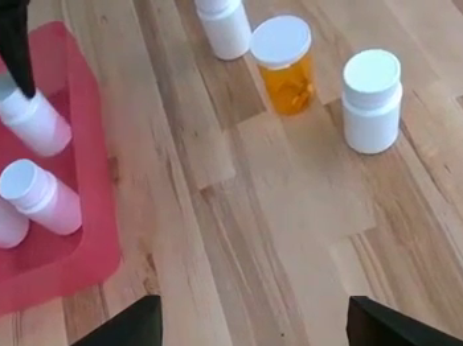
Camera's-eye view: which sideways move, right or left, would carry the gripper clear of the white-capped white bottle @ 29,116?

right

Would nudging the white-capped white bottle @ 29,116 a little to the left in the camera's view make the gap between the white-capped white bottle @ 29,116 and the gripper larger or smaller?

larger

